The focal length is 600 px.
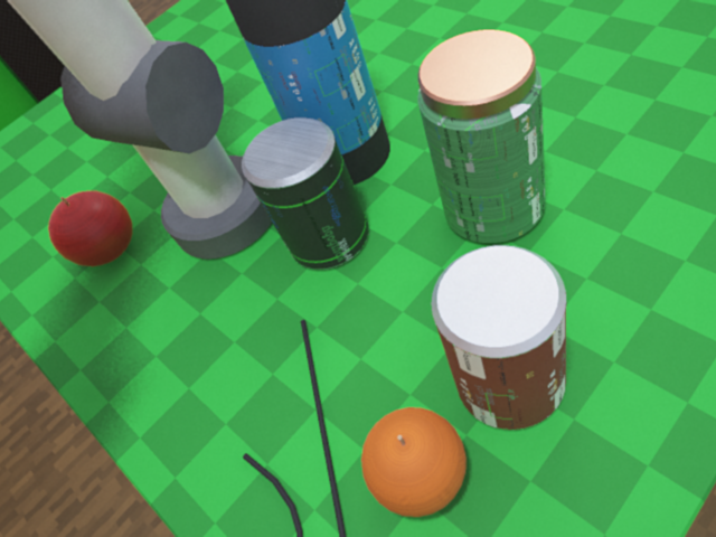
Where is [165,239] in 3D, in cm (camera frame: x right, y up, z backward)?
(-18.8, 2.8, -59.6)

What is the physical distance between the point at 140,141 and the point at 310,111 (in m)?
0.136

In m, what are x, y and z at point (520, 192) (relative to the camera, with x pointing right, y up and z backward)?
(0.120, 0.056, -0.439)

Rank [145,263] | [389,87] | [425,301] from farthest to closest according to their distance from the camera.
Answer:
[389,87], [145,263], [425,301]

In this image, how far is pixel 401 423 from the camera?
14.01 inches

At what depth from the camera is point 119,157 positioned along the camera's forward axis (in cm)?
70.1

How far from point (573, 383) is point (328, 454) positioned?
174 millimetres

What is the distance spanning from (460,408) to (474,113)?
0.650ft

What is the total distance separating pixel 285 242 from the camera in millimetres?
502

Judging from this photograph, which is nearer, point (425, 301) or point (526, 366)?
point (526, 366)

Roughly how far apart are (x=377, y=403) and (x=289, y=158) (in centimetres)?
19.0

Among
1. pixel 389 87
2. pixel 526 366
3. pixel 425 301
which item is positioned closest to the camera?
pixel 526 366

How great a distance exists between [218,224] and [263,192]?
0.344 ft

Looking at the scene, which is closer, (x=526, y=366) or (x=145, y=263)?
(x=526, y=366)

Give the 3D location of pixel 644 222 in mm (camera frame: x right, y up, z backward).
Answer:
(224, 36, -459)

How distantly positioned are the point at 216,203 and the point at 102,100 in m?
0.126

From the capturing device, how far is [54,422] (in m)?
1.625

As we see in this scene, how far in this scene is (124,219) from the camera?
1.883 ft

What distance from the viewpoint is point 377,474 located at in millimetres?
347

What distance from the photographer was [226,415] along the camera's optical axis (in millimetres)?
459

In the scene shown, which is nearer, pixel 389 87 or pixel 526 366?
pixel 526 366

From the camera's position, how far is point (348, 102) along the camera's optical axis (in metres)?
0.504

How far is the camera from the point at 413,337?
1.492ft
